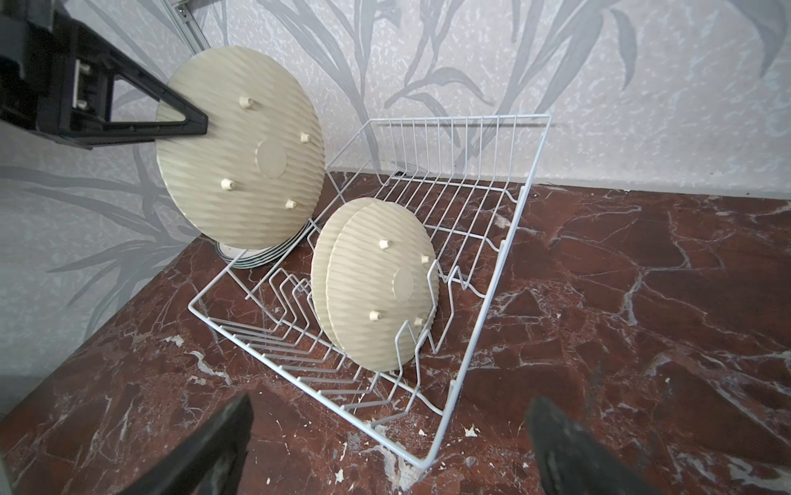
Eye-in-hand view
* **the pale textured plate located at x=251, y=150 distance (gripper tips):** 9.8 inches
